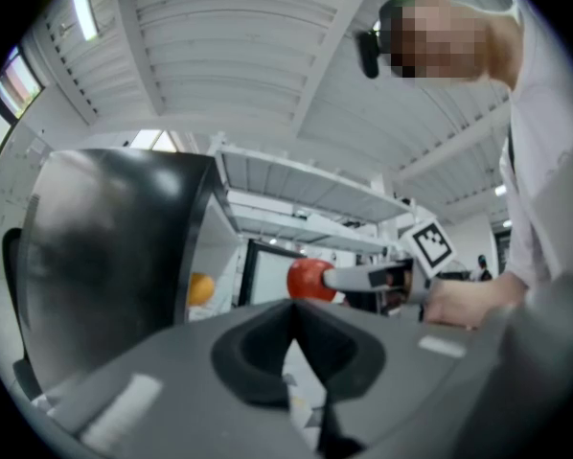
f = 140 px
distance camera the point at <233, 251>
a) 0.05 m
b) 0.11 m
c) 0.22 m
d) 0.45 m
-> d
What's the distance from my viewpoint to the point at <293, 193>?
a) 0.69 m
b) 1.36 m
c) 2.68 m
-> b
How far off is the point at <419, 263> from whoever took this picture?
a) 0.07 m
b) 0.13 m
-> b
